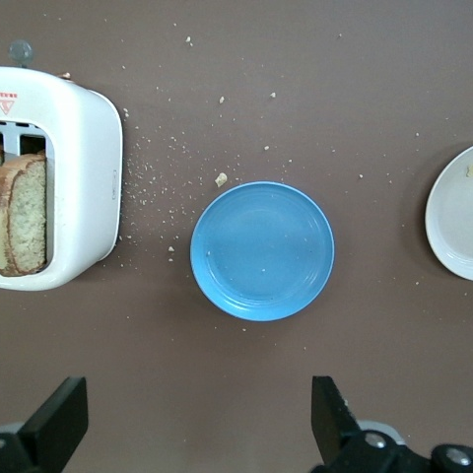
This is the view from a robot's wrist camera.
Query: What 3D move, in the hand's own frame, puts the fingertips on the white toaster in centimetres?
Result: 17.6 cm to the left, 16.7 cm up, 20.8 cm forward
Query: How do I reposition the tool tip sideways and up or down so it's aimed at the blue plate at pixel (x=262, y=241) in centimetres?
Result: 6.3 cm to the right, 2.7 cm up
Query: Question for the scene: gripper goes 69 cm ahead in its facing direction — is the blue plate still beyond it? Reply YES or NO.
Result: NO
